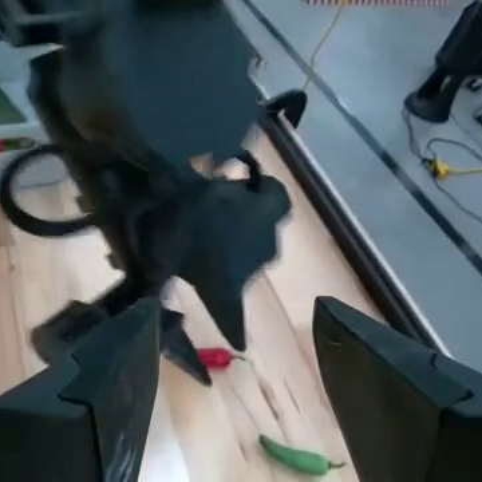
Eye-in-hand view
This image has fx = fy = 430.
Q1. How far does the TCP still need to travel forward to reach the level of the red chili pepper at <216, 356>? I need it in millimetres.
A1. 199mm

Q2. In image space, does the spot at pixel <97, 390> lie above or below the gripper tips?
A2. below

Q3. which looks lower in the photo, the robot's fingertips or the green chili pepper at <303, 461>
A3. the green chili pepper at <303, 461>

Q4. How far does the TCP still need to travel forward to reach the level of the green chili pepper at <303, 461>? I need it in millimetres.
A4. 140mm

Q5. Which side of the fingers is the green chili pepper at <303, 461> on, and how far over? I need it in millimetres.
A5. 65mm right

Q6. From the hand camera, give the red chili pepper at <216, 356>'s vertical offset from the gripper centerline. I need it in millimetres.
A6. 152mm down

